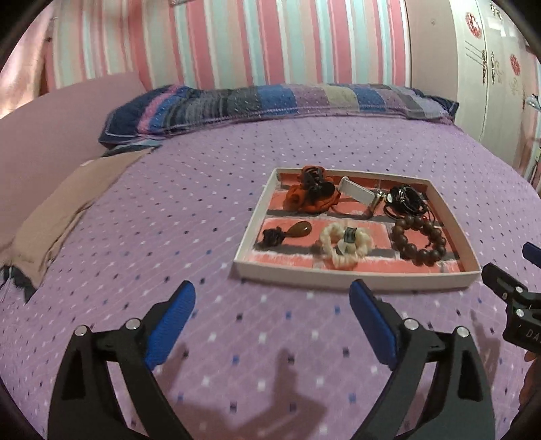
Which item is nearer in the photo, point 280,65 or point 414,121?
point 414,121

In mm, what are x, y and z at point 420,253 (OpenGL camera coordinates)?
(203, -42, -227)

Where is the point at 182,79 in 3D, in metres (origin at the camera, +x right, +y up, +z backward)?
(-0.693, 1.114, -1.244)

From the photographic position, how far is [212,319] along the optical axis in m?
0.208

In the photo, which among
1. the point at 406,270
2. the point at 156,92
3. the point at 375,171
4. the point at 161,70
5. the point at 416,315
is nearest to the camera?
the point at 416,315

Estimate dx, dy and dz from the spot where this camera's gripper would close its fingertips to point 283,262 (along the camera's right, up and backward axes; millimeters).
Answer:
(17, -17, -136)

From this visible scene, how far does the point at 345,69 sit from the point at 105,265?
1800 millimetres

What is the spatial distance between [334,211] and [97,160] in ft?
3.232

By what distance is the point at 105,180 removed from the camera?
1.825 ft

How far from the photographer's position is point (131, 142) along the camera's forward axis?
0.862 meters

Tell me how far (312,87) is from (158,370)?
1.180 meters

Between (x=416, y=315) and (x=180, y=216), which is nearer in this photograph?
(x=416, y=315)

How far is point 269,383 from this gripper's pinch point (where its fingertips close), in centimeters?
11.4

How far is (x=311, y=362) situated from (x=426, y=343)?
0.467 ft

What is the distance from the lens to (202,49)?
110.4cm

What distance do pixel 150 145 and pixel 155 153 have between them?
0.456 feet

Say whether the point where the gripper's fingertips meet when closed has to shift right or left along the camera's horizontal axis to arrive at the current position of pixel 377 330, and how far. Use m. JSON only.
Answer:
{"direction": "right", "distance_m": 0.047}

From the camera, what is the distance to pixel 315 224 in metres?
0.314

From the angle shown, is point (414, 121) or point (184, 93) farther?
point (184, 93)

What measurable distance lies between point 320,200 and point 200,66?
5.134 feet

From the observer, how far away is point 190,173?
510 millimetres

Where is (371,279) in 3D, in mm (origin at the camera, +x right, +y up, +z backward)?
(109, -62, -200)

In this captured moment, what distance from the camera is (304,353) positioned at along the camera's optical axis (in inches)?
6.74

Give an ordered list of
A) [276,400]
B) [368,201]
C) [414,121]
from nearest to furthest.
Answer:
[276,400] < [368,201] < [414,121]

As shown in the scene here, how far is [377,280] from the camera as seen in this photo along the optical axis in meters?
0.200

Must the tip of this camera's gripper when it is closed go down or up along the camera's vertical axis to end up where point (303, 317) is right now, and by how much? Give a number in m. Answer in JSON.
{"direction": "down", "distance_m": 0.066}

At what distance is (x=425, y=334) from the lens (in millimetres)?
56
